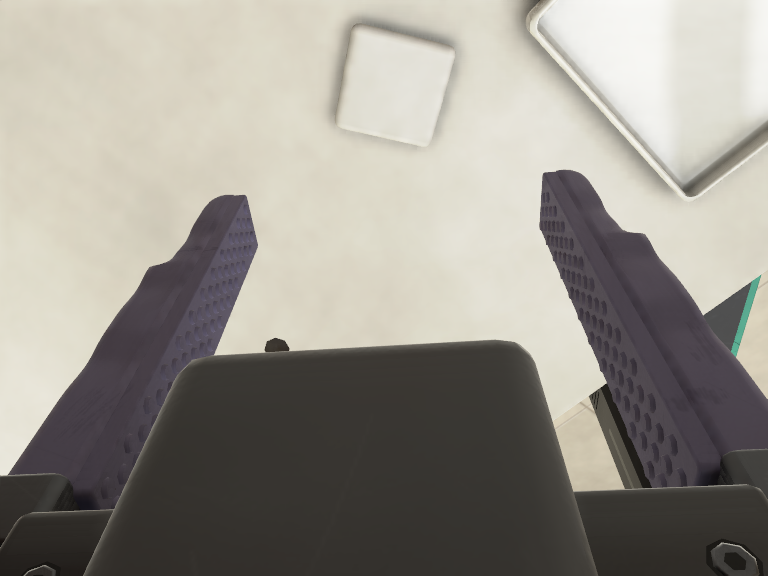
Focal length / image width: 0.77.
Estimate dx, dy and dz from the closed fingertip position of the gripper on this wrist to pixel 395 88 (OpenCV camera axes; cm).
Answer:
(0.3, -7.3, 11.6)

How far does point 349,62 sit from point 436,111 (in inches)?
1.87

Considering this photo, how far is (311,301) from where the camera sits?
0.362m

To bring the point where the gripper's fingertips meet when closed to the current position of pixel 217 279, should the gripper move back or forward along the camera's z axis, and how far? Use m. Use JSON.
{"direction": "back", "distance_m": 0.030}

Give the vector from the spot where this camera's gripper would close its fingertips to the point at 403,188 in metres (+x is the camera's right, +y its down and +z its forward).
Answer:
(0.008, -0.032, 0.153)

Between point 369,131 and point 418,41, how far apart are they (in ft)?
0.157

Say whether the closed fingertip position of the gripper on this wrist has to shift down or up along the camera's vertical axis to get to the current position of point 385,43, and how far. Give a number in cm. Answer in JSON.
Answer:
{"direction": "up", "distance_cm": 9.0}

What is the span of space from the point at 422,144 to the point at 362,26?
2.45 inches

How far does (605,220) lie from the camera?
5.23 inches

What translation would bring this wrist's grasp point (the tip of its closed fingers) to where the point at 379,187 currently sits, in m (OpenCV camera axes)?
(-0.005, -0.032, 0.153)

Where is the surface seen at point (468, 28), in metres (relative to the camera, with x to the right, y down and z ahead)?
(0.039, -0.121, 0.275)

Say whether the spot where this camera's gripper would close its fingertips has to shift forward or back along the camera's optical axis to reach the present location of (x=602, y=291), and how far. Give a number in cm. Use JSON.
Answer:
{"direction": "back", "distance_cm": 5.4}

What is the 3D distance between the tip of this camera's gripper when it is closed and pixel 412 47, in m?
0.138

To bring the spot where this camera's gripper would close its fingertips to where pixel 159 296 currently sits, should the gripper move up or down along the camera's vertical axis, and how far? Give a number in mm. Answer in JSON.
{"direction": "down", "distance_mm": 24}

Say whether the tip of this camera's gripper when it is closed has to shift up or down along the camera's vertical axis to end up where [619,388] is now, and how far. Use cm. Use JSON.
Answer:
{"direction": "down", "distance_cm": 4.0}

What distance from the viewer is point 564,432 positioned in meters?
1.504

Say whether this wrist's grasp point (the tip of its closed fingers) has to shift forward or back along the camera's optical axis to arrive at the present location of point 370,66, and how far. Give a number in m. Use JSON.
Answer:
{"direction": "forward", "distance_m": 0.110}

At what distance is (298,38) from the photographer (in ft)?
0.914

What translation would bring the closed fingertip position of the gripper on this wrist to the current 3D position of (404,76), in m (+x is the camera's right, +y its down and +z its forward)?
(0.007, -0.078, 0.113)

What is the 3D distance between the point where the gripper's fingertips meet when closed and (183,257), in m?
0.060
